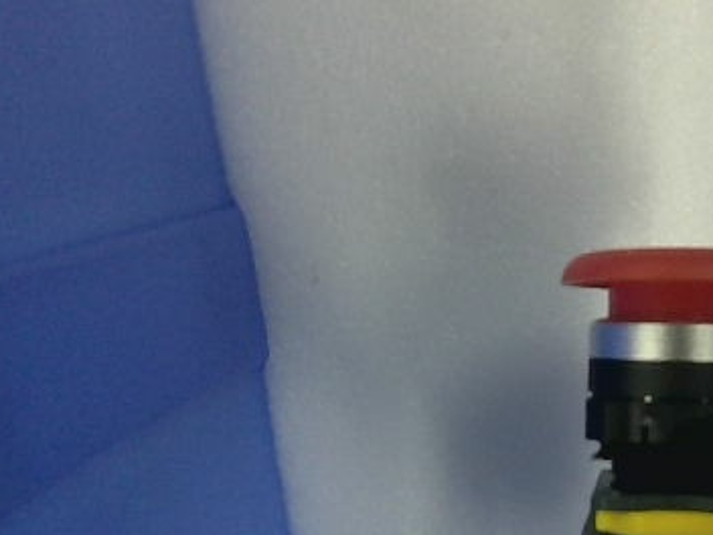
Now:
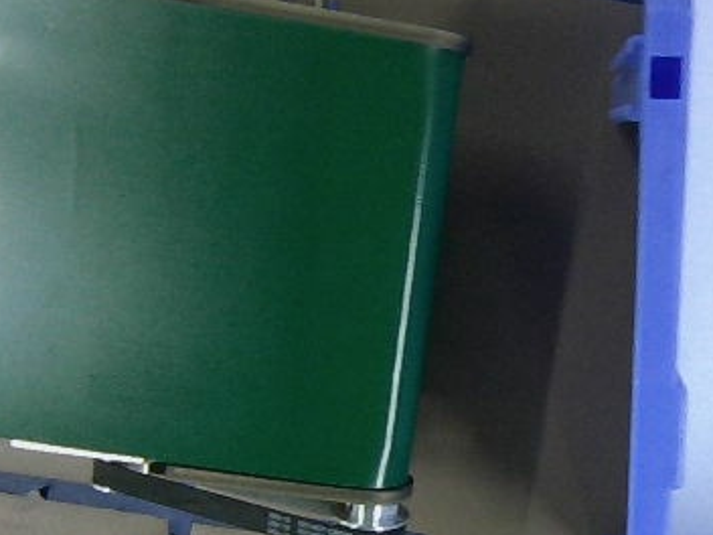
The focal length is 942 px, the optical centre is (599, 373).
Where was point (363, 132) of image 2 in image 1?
out of view
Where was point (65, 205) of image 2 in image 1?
out of view
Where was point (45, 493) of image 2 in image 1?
out of view
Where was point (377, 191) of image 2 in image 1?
out of view
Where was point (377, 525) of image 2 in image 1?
out of view
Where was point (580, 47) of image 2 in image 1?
out of view
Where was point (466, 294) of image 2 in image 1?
out of view
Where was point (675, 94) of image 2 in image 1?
out of view
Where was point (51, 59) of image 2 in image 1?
out of view
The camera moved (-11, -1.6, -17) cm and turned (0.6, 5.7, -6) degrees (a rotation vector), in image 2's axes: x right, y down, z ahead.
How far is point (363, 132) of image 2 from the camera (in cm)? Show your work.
In image 1: out of view, so can't triangulate
Depth: about 30.0 cm
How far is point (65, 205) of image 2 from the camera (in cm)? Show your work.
In image 1: out of view, so can't triangulate
Depth: about 30.1 cm
